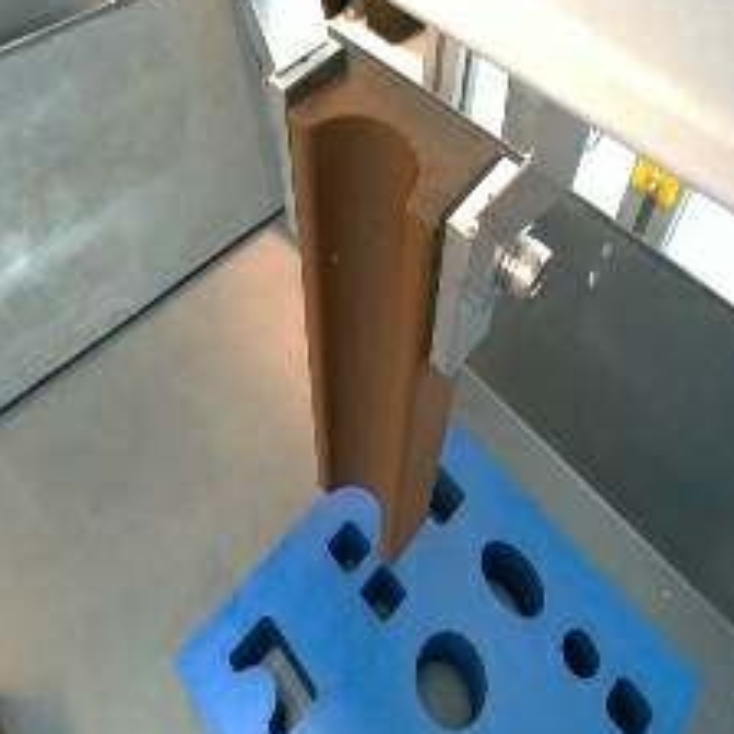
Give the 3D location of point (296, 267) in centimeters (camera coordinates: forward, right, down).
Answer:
(54.8, -7.6, -8.0)

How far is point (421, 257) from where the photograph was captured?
11.4 centimetres

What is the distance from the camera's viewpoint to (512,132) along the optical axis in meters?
0.111

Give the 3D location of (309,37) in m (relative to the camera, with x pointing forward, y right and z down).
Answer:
(0.130, -0.015, -0.063)

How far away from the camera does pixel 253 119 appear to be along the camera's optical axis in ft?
1.879

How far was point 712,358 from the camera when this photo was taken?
1.094ft

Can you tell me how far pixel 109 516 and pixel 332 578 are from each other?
199 millimetres

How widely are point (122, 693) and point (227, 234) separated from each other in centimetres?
35.0

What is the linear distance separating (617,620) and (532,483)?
0.116 metres

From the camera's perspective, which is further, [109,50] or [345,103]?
[109,50]

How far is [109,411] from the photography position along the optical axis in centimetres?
45.4

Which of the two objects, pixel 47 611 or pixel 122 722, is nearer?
pixel 122 722

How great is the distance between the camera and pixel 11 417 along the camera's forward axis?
1.467 ft

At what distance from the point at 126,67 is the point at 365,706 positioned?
480 millimetres

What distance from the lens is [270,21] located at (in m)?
0.123

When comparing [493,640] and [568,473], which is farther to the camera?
[568,473]

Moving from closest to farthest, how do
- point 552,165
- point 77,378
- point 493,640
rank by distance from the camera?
1. point 552,165
2. point 493,640
3. point 77,378

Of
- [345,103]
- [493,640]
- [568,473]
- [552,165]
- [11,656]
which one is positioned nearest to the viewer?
[552,165]

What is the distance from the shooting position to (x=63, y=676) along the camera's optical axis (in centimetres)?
34.9

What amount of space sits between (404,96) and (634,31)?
0.067 meters

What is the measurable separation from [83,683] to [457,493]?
28.4cm

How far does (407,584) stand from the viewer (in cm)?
33.8

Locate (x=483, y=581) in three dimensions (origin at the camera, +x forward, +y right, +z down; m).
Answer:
(0.340, 0.077, 0.107)
